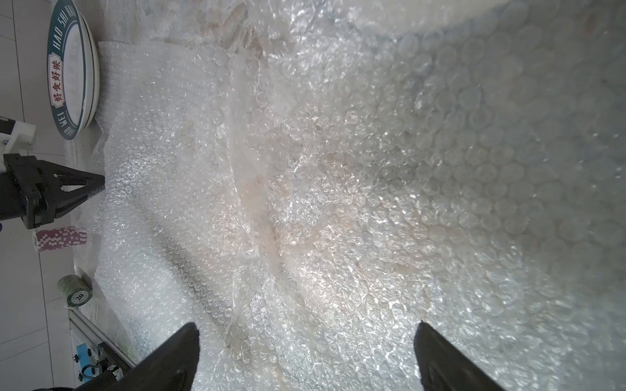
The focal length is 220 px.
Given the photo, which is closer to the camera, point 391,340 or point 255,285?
point 391,340

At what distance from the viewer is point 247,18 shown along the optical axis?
0.203m

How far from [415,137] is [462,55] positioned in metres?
0.048

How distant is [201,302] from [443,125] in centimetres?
30.3

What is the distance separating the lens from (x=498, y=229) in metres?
0.126

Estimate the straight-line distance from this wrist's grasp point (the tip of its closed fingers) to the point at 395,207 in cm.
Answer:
9.6

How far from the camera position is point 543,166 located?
114 millimetres

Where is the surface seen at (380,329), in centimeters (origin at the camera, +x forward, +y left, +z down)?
(16.5, -5.6, 9.1)

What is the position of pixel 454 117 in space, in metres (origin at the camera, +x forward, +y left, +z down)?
(0.132, -0.088, -0.046)

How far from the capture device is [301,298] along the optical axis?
7.83 inches

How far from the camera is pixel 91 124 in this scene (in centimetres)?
40.7

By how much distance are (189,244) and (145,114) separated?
186 mm

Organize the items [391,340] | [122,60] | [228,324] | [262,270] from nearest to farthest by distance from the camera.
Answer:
1. [391,340]
2. [262,270]
3. [228,324]
4. [122,60]

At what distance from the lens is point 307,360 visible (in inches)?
7.92

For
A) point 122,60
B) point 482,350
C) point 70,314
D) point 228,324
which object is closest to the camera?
point 482,350

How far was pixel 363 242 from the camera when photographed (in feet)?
0.544

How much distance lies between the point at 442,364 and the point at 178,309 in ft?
1.029

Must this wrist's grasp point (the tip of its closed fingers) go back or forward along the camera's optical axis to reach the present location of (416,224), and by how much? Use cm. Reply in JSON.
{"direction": "forward", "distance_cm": 5.2}

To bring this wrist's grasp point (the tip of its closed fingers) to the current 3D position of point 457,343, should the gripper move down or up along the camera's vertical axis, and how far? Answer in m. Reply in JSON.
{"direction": "down", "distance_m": 0.035}

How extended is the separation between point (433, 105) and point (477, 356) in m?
0.148

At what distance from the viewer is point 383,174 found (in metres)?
0.153

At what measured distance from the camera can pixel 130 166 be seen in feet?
1.126

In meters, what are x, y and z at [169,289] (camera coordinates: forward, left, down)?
(0.299, 0.188, 0.113)

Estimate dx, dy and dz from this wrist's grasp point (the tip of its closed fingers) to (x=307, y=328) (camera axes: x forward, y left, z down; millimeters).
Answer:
(103, 0, 58)

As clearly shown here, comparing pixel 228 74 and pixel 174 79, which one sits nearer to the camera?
pixel 228 74

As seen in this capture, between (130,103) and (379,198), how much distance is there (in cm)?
38.3

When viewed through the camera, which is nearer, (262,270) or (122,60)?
(262,270)
